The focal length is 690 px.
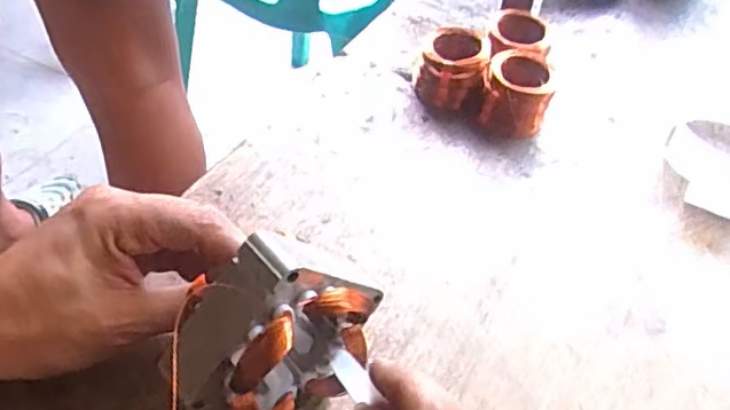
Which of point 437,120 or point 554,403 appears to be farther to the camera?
point 437,120

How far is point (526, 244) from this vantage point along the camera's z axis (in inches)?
16.63

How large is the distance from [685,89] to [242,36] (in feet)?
2.760

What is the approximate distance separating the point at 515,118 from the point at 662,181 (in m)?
0.110

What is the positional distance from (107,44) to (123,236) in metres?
0.506

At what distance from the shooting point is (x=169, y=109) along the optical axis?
2.614 ft

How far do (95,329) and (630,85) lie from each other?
0.443m

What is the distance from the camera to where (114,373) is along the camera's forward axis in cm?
33.7

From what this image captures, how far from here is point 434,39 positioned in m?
0.514

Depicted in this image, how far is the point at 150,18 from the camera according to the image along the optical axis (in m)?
0.710

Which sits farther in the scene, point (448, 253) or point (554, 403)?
point (448, 253)

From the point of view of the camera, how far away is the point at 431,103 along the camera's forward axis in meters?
0.512

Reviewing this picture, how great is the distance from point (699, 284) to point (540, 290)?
0.329 ft

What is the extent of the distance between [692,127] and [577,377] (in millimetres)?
267

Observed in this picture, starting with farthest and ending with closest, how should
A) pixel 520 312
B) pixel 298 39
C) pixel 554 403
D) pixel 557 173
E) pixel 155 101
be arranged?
1. pixel 298 39
2. pixel 155 101
3. pixel 557 173
4. pixel 520 312
5. pixel 554 403

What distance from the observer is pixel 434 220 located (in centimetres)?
43.0

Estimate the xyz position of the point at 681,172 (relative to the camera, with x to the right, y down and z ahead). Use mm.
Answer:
(223, -23, 484)

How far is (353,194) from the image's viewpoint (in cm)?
44.2

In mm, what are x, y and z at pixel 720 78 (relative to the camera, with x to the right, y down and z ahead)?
(302, -107, 584)

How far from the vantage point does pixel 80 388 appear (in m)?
0.333

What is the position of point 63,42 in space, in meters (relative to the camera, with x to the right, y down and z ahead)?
(-0.322, -0.173, 0.735)

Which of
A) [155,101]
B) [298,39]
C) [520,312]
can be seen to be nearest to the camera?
[520,312]

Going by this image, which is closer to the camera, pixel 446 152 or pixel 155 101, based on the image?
pixel 446 152
